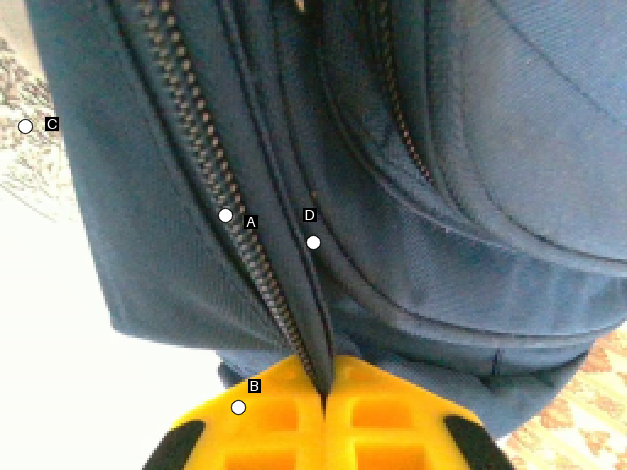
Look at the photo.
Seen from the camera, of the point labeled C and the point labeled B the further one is the point labeled C.
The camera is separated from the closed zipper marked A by 0.076 m.
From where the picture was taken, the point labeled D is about 0.094 m away.
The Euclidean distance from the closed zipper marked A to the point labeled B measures 0.036 m.
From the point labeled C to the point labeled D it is 0.089 m.
